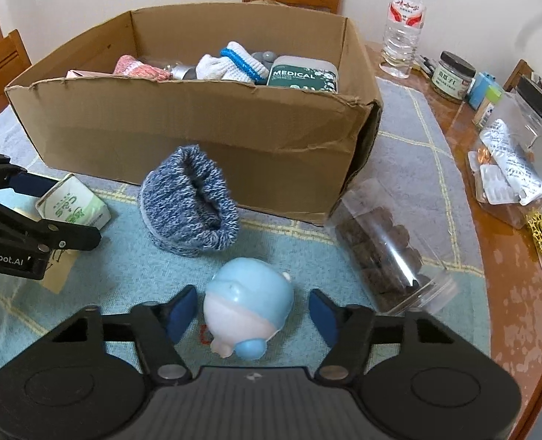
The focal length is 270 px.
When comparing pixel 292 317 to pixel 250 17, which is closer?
pixel 292 317

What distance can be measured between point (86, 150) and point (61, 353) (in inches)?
7.13

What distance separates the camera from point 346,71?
0.729ft

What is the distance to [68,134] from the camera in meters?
0.16

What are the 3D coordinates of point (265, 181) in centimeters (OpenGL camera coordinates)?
(-0.3, 2.3, -16.8)

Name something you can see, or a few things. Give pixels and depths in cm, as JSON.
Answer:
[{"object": "blue knit sock", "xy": [189, 206], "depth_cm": 12.1}, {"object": "light-blue round toy", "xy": [247, 302], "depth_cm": 11.6}]

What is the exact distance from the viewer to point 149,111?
0.13 metres

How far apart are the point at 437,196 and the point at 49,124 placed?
351 millimetres

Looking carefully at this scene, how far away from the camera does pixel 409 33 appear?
0.32 metres

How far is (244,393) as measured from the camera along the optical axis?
0.159 feet

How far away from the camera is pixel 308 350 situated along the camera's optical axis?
14.9 cm

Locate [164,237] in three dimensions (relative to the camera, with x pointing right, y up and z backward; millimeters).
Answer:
(-62, -10, -152)

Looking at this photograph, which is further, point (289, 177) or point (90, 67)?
point (90, 67)

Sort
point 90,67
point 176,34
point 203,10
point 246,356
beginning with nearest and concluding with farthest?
point 246,356 < point 90,67 < point 203,10 < point 176,34

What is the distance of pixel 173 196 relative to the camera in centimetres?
12.8

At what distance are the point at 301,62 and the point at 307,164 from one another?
13.6 centimetres

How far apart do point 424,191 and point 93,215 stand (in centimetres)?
28.2

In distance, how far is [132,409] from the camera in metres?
0.04
